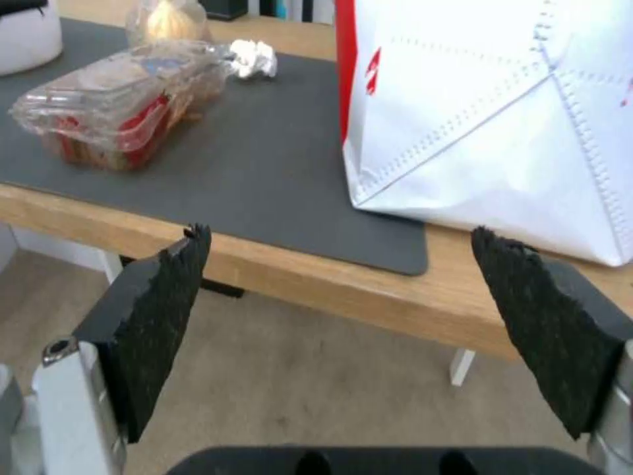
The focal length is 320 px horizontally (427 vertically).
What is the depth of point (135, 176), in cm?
26.8
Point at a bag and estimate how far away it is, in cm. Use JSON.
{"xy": [494, 111], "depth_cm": 19.7}
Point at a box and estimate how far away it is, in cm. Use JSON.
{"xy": [119, 99], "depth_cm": 27.3}
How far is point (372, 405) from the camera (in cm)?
94.3
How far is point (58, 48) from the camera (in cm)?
44.8
